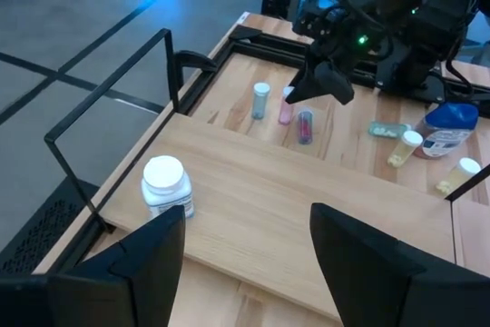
<question>Suppose a haze effect is added that grows stronger toward the top of the picture; which of the white bottle near <166, 184> or the pink bottle near <287, 108> looks hazier?</question>
<answer>The pink bottle</answer>
<question>If the aim is to nudge the pink bottle near <287, 108> so it ends up further from the yellowish vial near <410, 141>, should the gripper contact the pink bottle near <287, 108> on its right or left side from the camera's perspective?</question>
<answer>Right</answer>
<question>A rangefinder aimed at the yellowish vial accidentally measured the white bottle near <166, 184> instead. Is the resulting reading for the yellowish vial too high or too low?</question>
<answer>Too low</answer>
<question>If the wrist camera were rolled a half turn about its viewing axis before the shot, which side of the yellowish vial would the white bottle near <166, 184> appear on, right or left?</question>
<answer>Right</answer>
<question>To hold on to the white bottle near <166, 184> with a single half-width crop, which side should I cut away, left or right?</question>
<answer>Right</answer>
<question>Which of the pink bottle near <287, 108> or the white bottle near <166, 184> survives longer if the picture is cropped upward from its bottom?</question>
<answer>The pink bottle</answer>
